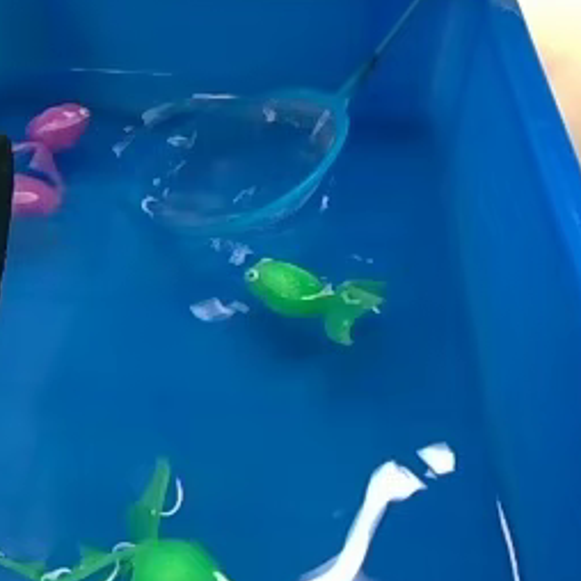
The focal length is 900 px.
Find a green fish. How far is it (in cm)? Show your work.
Location: (291, 289)
Edge pixels: (249, 289), (365, 314)
Apparent size = sqrt((365 - 249)**2 + (314 - 289)**2) = 119 px
Actual size ~ 3.4 cm
Distance = focal length * actual size / apparent size = 900 * 3.4 / 119 = 25.7 cm
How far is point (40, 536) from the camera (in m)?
0.201
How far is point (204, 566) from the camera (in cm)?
19.0
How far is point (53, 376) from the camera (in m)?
0.242
